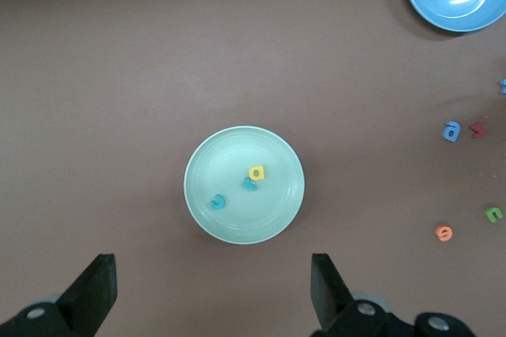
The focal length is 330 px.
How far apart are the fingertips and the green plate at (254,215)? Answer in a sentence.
The distance separating the green plate from the fingertips is 40.8 centimetres.

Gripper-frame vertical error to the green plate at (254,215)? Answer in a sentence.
In the end effector's frame, the vertical correction needed to align with the green plate at (254,215) is 10.8 centimetres down.

